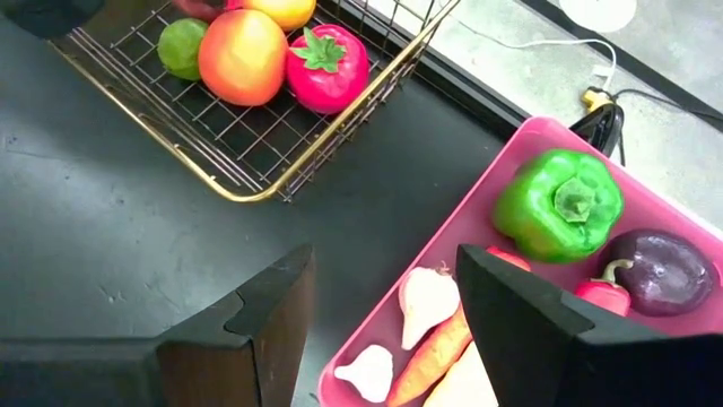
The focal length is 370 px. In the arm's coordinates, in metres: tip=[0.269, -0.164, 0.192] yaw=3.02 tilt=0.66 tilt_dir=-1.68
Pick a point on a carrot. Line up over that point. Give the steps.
Carrot: pixel (437, 354)
Where the gripper would land: (374, 298)
Gap right in the picture ≈ 0.044 m
Gap up in the picture ≈ -0.041 m
Picture right, in the arm's axes = (cos(yaw), sin(yaw)) = (cos(3.02), sin(3.02)) = (-0.993, 0.121)
Picture up, in the arm's axes = (-sin(yaw), cos(yaw)) = (-0.121, -0.993)
Move = gap right * picture right + gap up * picture up = 0.044 * (-0.993, 0.121) + (-0.041) * (-0.121, -0.993) = (-0.039, 0.046) m
Goal = tip + move = (0.269, -0.164) + (-0.039, 0.046) = (0.230, -0.118) m
Length of the move = sqrt((-0.039)^2 + 0.046^2) = 0.060 m
Already lined up (within 0.02 m)? 0.060 >= 0.02, so no
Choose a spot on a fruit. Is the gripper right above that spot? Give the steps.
Fruit: pixel (244, 45)
Where the gripper would land: (374, 298)
Gap right in the picture ≈ -0.098 m
Gap up in the picture ≈ 0.179 m
Picture right, in the arm's axes = (cos(yaw), sin(yaw)) = (cos(3.02), sin(3.02)) = (-0.993, 0.121)
Picture up, in the arm's axes = (-sin(yaw), cos(yaw)) = (-0.121, -0.993)
Move = gap right * picture right + gap up * picture up = -0.098 * (-0.993, 0.121) + 0.179 * (-0.121, -0.993) = (0.076, -0.190) m
Goal = tip + move = (0.269, -0.164) + (0.076, -0.190) = (0.345, -0.354) m
Length of the move = sqrt(0.076^2 + (-0.190)^2) = 0.205 m
Lined up (within 0.02 m)? 0.205 >= 0.02, so no
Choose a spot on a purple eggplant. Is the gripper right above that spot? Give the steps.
Purple eggplant: pixel (671, 277)
Where the gripper would land: (374, 298)
Gap right in the picture ≈ 0.201 m
Gap up in the picture ≈ 0.010 m
Picture right, in the arm's axes = (cos(yaw), sin(yaw)) = (cos(3.02), sin(3.02)) = (-0.993, 0.121)
Picture up, in the arm's axes = (-sin(yaw), cos(yaw)) = (-0.121, -0.993)
Move = gap right * picture right + gap up * picture up = 0.201 * (-0.993, 0.121) + 0.010 * (-0.121, -0.993) = (-0.201, 0.014) m
Goal = tip + move = (0.269, -0.164) + (-0.201, 0.014) = (0.068, -0.150) m
Length of the move = sqrt((-0.201)^2 + 0.014^2) = 0.201 m
Lined up (within 0.02 m)? 0.201 >= 0.02, so no
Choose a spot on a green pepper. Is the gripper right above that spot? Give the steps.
Green pepper: pixel (558, 207)
Where the gripper would land: (374, 298)
Gap right in the picture ≈ 0.121 m
Gap up in the picture ≈ 0.055 m
Picture right, in the arm's axes = (cos(yaw), sin(yaw)) = (cos(3.02), sin(3.02)) = (-0.993, 0.121)
Picture up, in the arm's axes = (-sin(yaw), cos(yaw)) = (-0.121, -0.993)
Move = gap right * picture right + gap up * picture up = 0.121 * (-0.993, 0.121) + 0.055 * (-0.121, -0.993) = (-0.127, -0.040) m
Goal = tip + move = (0.269, -0.164) + (-0.127, -0.040) = (0.142, -0.204) m
Length of the move = sqrt((-0.127)^2 + (-0.040)^2) = 0.133 m
Lined up (within 0.02 m)? 0.133 >= 0.02, so no
